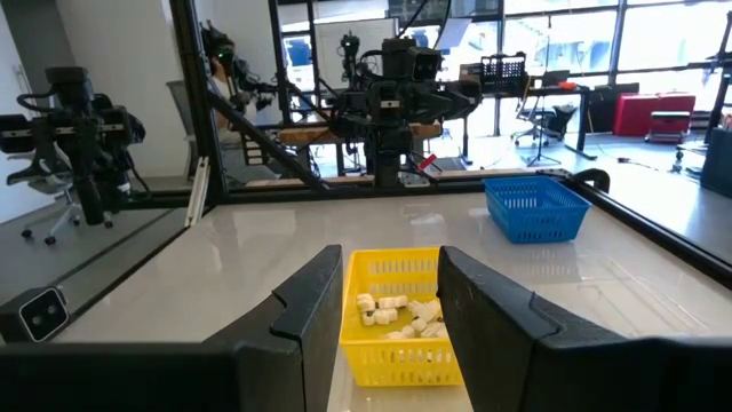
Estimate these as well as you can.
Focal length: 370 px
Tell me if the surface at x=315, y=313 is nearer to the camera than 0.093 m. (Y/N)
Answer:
Y
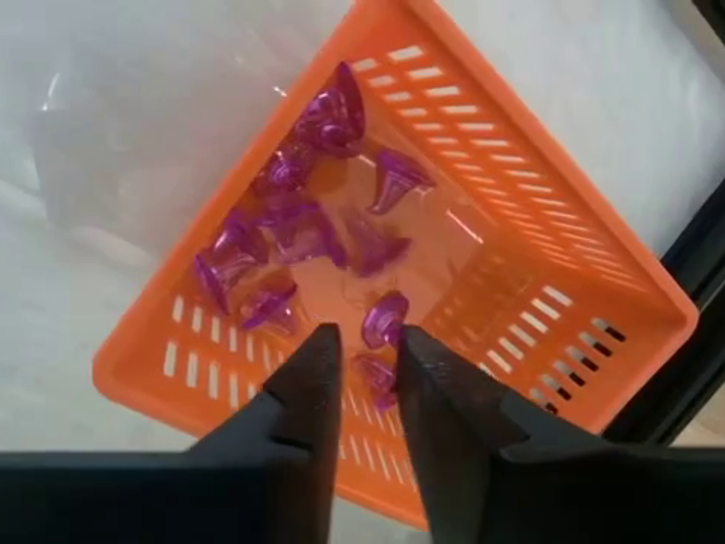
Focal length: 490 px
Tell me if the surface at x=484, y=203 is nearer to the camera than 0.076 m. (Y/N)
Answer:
N
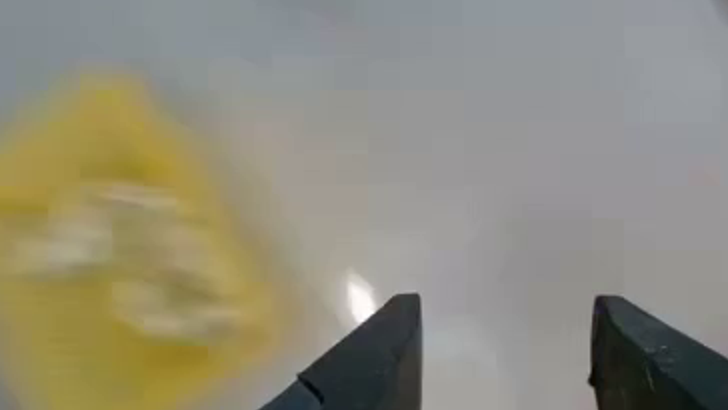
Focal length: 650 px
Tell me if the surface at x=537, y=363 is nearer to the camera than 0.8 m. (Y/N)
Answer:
Y
